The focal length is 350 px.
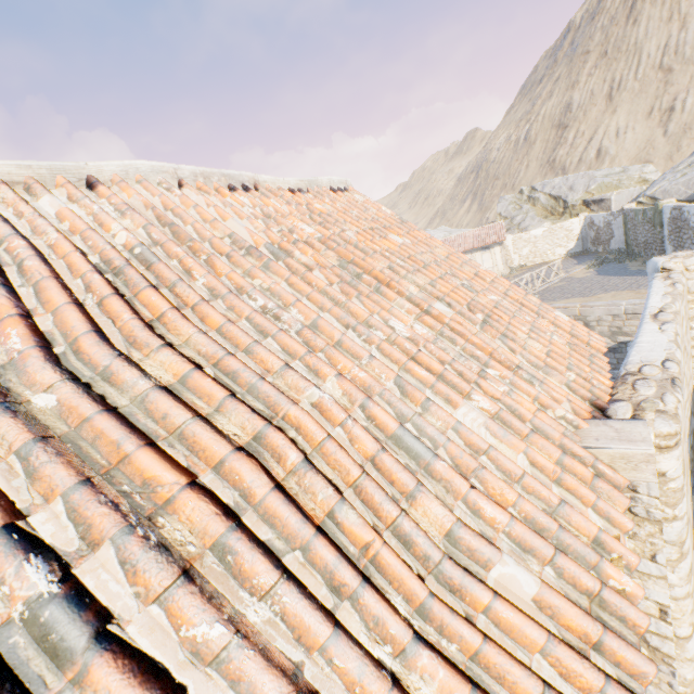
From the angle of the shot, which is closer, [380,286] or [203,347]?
[203,347]

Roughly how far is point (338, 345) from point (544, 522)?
149cm

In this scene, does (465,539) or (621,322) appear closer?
(465,539)

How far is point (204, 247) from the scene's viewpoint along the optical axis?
2.48 m

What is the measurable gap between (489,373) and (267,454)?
1889 mm

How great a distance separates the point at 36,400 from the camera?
1.29m

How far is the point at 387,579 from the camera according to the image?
127cm

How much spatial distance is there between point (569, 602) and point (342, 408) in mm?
1243

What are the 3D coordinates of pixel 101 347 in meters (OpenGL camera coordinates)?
(-1.07, 0.00, -1.51)

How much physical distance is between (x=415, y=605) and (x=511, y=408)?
1.57 m

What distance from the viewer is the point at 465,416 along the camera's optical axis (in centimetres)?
219

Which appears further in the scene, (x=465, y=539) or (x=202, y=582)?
(x=465, y=539)

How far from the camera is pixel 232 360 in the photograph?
5.71 ft

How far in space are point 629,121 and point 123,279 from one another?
66.7 m

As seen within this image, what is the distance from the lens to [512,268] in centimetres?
3119

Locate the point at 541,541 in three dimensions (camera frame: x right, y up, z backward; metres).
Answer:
(0.90, -0.90, -1.60)

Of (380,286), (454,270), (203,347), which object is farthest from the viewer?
(454,270)

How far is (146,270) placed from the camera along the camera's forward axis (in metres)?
2.12

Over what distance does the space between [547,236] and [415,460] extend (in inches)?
1395

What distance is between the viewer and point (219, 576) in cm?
110

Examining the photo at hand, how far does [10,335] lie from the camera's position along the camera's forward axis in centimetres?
141

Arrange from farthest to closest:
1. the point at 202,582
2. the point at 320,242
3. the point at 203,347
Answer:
the point at 320,242 → the point at 203,347 → the point at 202,582

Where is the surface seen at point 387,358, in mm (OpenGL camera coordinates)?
(276, -77, -2352)
